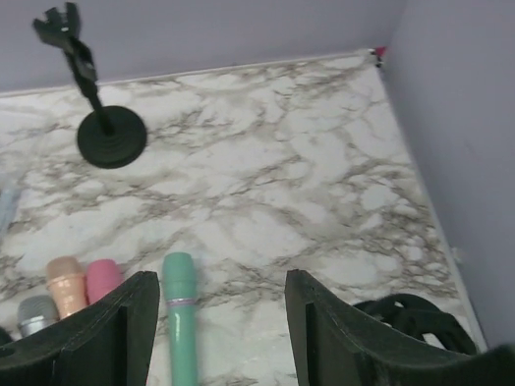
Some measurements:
As a diptych made by cutting this image in two, which panel shows the pink microphone located at column 104, row 276, right or left? left
Was the camera aimed too far right to have the beige microphone located at column 65, row 275 centred? yes
Which way should the beige microphone located at column 65, row 275 be pushed to move it toward the nearest side edge of the photo, right or left? left
